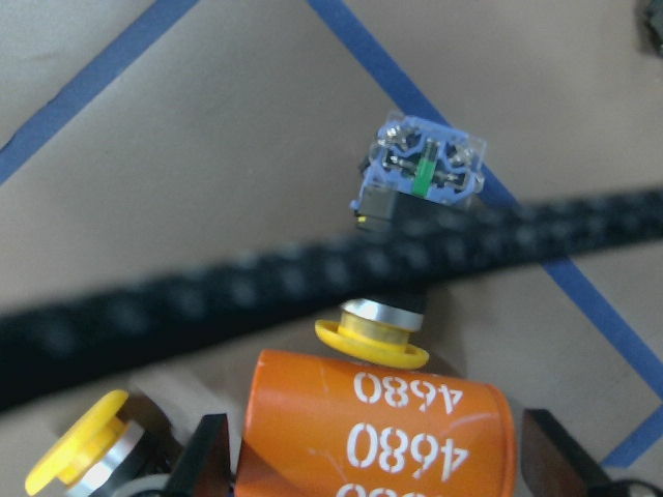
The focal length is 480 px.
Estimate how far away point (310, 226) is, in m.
0.179
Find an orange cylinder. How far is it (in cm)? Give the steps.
Position in the image: (337, 429)
Opposite edges: (246, 424), (512, 424)
Span in the image = 512 − 246 = 266 px
Actual span ≈ 7.8 cm
Depth = focal length × actual span ÷ span in the image = 480 × 7.8 ÷ 266 = 14.1 cm
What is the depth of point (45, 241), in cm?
17.3
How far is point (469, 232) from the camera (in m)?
0.182
